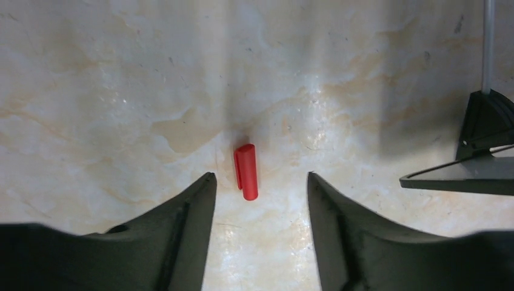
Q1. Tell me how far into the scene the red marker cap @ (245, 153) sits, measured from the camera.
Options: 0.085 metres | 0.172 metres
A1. 0.172 metres

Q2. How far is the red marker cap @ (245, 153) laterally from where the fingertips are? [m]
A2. Left: 0.011 metres

